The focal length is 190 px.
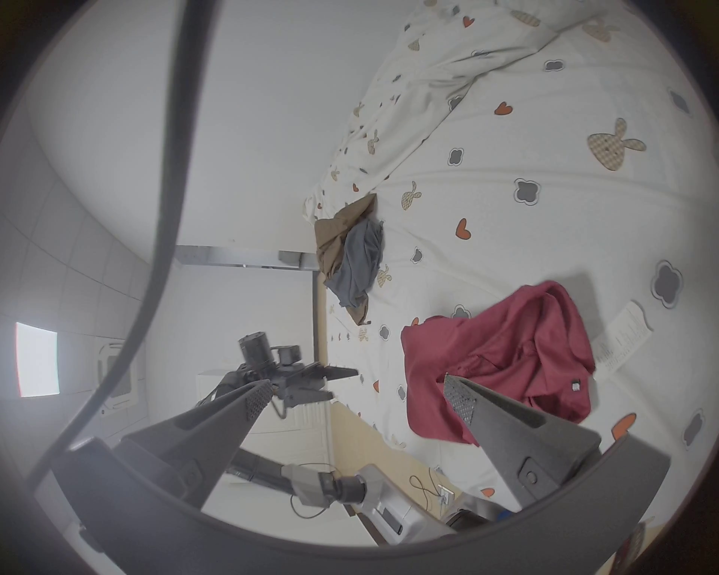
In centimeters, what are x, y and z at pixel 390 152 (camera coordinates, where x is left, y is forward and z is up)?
(-9.8, 53.2, 42.8)

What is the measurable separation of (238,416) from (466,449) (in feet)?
1.393

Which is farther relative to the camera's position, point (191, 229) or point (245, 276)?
point (245, 276)

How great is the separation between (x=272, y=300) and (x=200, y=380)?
1680 millimetres

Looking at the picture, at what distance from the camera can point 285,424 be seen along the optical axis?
7.247 ft

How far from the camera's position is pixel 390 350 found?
56.3 cm

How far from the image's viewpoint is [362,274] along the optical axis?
0.653m

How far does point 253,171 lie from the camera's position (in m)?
1.061

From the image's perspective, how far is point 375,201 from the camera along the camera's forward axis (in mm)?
699

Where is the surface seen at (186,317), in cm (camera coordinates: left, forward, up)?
(283.3, 252.5, -48.1)

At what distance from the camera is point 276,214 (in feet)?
5.186

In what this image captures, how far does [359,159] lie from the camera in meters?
0.681

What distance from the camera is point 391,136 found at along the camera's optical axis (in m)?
0.488

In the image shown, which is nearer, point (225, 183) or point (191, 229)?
point (225, 183)

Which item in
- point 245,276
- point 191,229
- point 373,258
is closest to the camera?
point 373,258

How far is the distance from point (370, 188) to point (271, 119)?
67.6cm

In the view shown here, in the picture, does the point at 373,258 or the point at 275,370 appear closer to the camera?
the point at 275,370

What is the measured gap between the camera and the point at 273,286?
10.652 ft

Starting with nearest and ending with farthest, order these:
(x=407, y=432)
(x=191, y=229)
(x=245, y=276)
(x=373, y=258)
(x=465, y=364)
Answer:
(x=465, y=364), (x=407, y=432), (x=373, y=258), (x=191, y=229), (x=245, y=276)

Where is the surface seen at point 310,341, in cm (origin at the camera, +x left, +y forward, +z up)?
(83.6, 323.0, -91.6)

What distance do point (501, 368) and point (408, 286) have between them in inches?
12.75

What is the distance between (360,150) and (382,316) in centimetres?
61.9

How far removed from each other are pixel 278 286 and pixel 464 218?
336.3 centimetres
